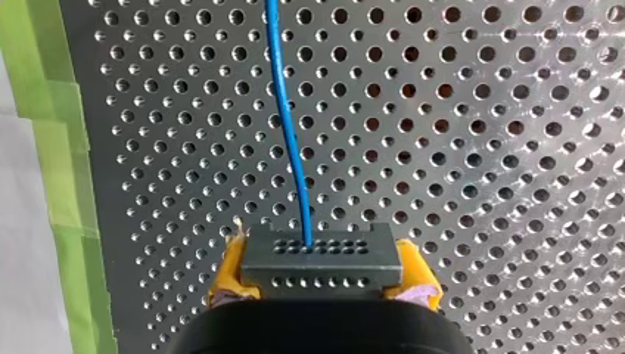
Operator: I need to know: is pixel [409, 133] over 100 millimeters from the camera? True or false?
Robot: True.
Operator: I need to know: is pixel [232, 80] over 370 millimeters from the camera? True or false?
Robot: False.
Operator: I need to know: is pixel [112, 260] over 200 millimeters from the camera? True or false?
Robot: True.
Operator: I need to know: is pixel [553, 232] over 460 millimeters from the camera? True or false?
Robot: False.
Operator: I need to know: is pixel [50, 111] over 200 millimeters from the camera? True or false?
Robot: True.
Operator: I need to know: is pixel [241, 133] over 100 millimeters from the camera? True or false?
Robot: True.
